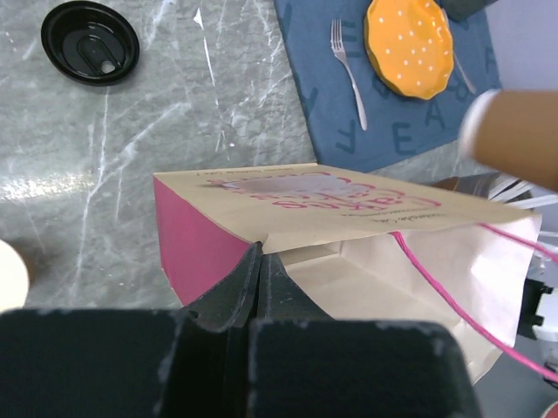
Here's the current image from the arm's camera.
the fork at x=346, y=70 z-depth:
514 millimetres
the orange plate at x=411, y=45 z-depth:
573 millimetres
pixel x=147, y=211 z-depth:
387 millimetres
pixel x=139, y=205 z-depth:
384 millimetres
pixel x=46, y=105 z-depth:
347 millimetres
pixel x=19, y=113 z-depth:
337 millimetres
